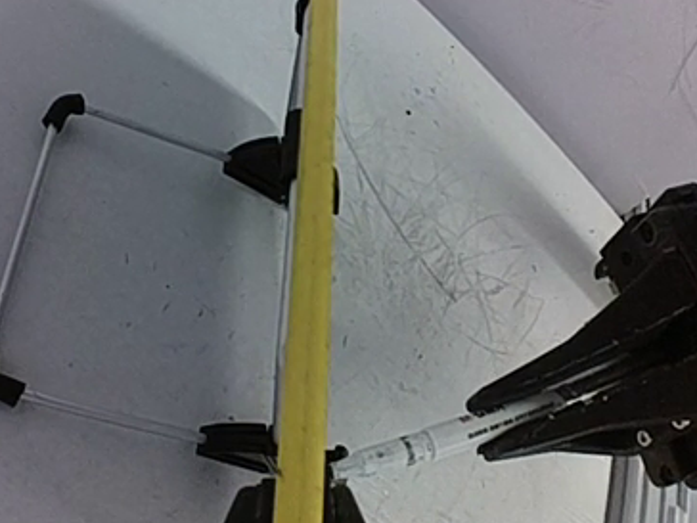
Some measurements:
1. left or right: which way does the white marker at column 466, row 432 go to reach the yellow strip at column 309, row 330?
left
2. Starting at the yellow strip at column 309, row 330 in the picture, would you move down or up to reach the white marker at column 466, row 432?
down
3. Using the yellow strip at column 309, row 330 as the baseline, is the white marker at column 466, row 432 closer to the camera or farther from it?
farther
